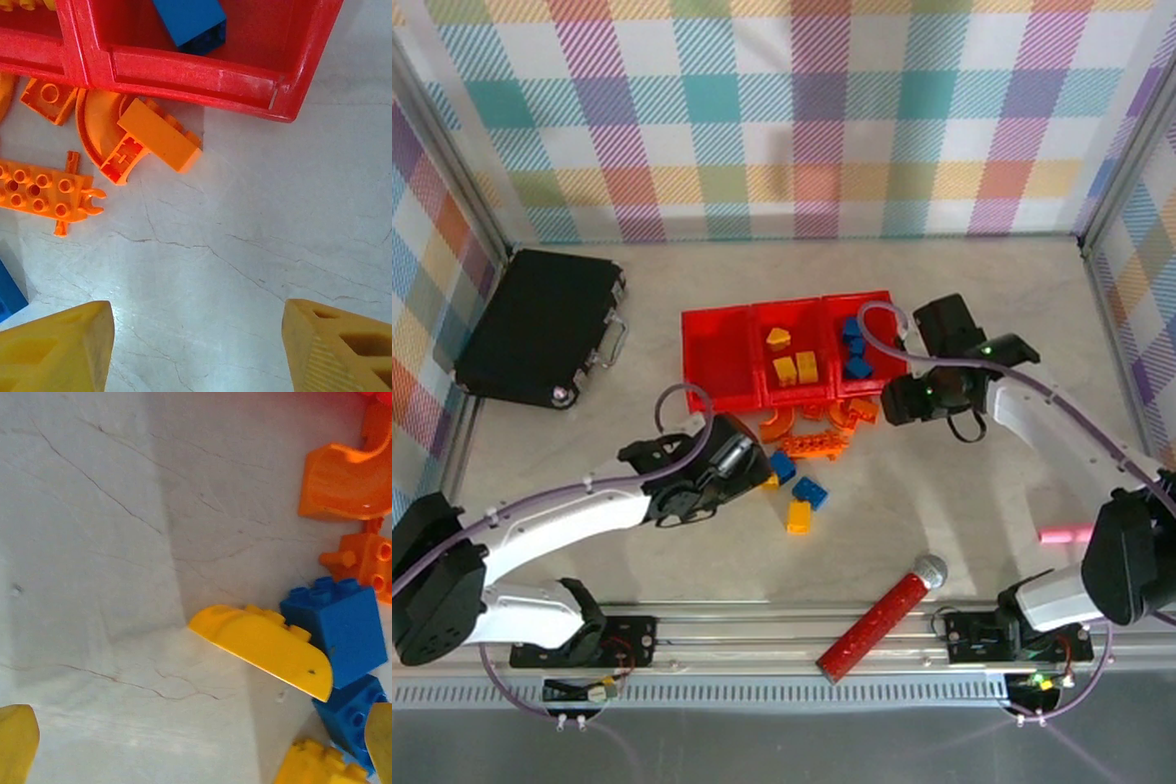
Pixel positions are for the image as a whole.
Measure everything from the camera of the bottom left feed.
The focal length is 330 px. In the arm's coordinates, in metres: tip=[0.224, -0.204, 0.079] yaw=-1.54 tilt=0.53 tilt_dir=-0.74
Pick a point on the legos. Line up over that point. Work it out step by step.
Legos: at (267, 647)
Going straight down, the gripper lands at: (147, 664)
Offset right in the picture ≈ 0.040 m
Offset up in the picture ≈ 0.012 m
Picture right, in the arm's axes = (cos(yaw), sin(yaw)) = (cos(-1.54), sin(-1.54)) = (0.031, -1.000)
Picture up, in the arm's axes = (-sin(yaw), cos(yaw)) = (1.000, 0.031)
Move = offset right × picture right + offset up × picture up = 0.040 × (0.031, -1.000) + 0.012 × (1.000, 0.031) = (0.013, -0.040) m
New position = tip + move = (0.224, -0.204) + (0.013, -0.040) = (0.237, -0.244) m
Length of the move = √(0.013² + (-0.040)²) = 0.042 m
Lined up before the move (within 0.02 m)? 0.042 ≥ 0.02, so no
